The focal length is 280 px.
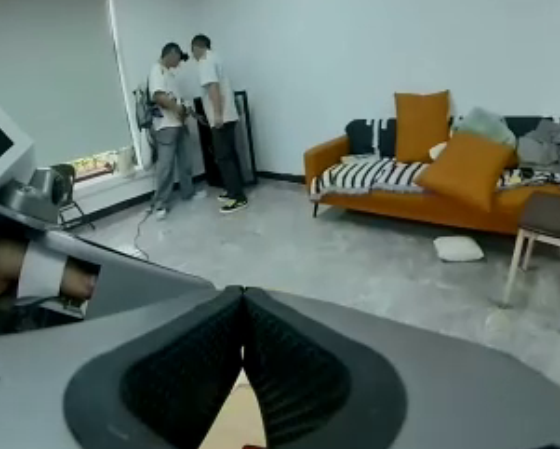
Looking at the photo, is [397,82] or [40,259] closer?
[40,259]

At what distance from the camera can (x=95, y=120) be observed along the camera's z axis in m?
2.37

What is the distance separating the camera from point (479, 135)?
146.4 cm

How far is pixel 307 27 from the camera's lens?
2010mm

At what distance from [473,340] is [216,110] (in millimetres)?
2226

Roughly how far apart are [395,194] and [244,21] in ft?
7.41

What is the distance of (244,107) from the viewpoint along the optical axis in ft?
8.75

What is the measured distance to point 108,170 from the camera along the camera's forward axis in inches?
103.99

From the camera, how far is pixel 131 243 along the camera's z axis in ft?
6.80

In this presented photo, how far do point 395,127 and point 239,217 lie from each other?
1.42 m

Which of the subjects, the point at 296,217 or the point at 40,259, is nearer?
the point at 40,259

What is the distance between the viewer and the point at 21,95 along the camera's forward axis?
1.75 meters

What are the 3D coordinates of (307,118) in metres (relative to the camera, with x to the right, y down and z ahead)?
(0.274, -0.961, 2.448)

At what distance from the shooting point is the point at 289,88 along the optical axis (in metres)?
2.42

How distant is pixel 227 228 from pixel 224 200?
0.51m

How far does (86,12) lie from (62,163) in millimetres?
1622

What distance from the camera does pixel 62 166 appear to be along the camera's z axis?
1.99 m

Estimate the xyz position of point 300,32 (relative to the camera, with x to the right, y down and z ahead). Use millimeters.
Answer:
(223, -1650, 2073)

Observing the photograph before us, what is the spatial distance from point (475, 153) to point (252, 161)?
2111mm

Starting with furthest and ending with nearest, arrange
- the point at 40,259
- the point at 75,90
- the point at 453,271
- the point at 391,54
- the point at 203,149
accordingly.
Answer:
the point at 203,149
the point at 75,90
the point at 391,54
the point at 453,271
the point at 40,259

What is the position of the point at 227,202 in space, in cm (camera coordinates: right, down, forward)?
(-47.5, -19.6, 254.4)

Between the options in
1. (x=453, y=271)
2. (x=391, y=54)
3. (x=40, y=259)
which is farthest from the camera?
(x=391, y=54)

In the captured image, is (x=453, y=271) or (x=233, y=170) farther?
(x=233, y=170)
